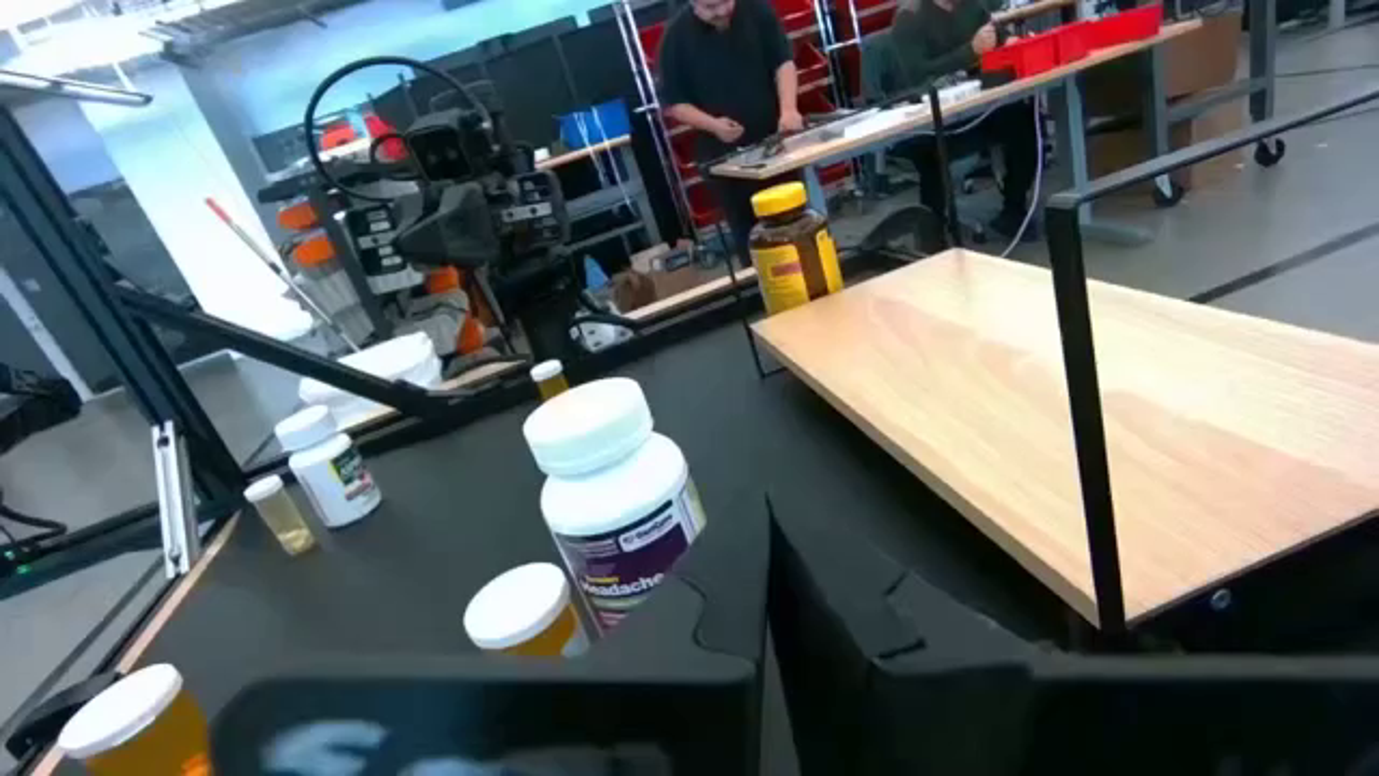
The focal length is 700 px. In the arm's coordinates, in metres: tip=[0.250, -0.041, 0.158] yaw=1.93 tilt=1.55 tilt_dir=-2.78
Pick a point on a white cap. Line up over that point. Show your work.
White cap: at (587, 430)
Where the gripper would land: below the image
Error right in the image ≈ -0.067 m
Error up in the image ≈ 0.152 m
Image right, in the arm's axes = (cos(yaw), sin(yaw)) = (cos(1.93), sin(1.93)) = (-0.352, 0.936)
Image up, in the arm's axes = (-sin(yaw), cos(yaw)) = (-0.936, -0.352)
Move = error right * image right + error up * image up = -0.067 * (-0.352, 0.936) + 0.152 * (-0.936, -0.352) = (-0.119, -0.116) m
New position = tip + move = (0.250, -0.041) + (-0.119, -0.116) = (0.131, -0.157) m
Length of the move = sqrt((-0.119)^2 + (-0.116)^2) = 0.166 m
Lined up before moving (within 0.02 m)? 0.166 >= 0.02, so no
